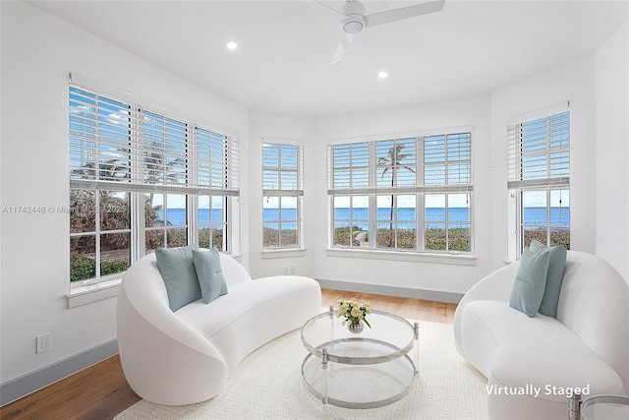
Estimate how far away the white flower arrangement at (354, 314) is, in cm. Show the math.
Edge pixels: (337, 313), (369, 313)
Physical span: about 23.8 cm
Apparent span = 369 - 337 = 32 px
Focal length: about 330 px
Distance = focal length * physical span / apparent span = 330 * 23.8 / 32 = 245.4 cm
